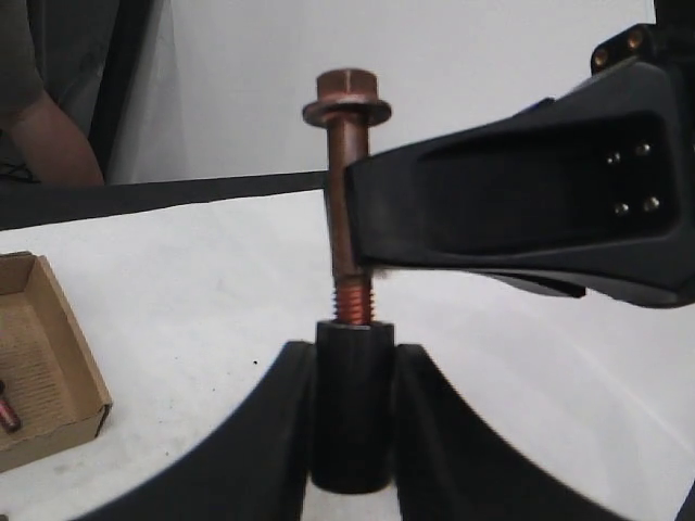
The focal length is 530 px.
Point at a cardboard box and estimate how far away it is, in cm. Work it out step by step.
Position in the image: (78, 353)
Endpoints: (55, 278), (55, 453)
Apparent size = 453 - 278 = 175 px
Real size ~ 13.1 cm
Depth = focal length * real size / apparent size = 530 * 13.1 / 175 = 39.7 cm
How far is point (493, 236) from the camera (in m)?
0.115
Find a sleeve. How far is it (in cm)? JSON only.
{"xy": [352, 390], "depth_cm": 10.9}
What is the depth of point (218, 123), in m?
1.263
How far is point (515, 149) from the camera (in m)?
0.119
